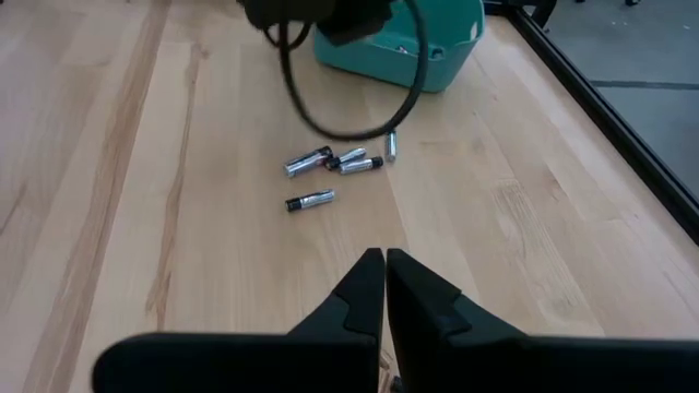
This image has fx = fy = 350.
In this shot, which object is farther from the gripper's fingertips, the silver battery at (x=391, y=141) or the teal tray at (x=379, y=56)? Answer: the teal tray
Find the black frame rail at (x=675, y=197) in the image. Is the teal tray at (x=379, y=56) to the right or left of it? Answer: left
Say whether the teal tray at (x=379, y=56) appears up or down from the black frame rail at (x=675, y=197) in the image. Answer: up
